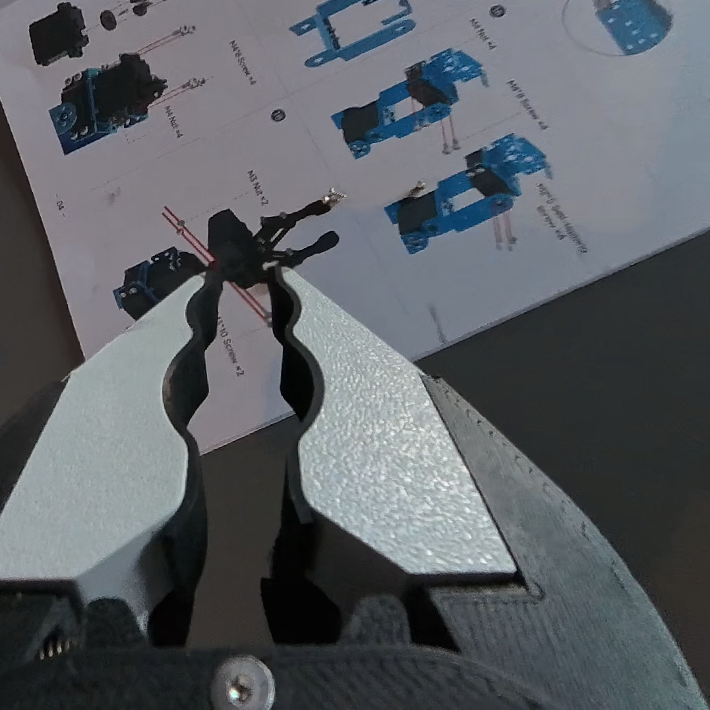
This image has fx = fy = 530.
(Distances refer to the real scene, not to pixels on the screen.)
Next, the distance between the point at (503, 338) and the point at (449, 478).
0.095 m.
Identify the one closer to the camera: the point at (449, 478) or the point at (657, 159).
The point at (449, 478).
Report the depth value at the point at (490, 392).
0.166 m.
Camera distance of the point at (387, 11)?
0.192 m.
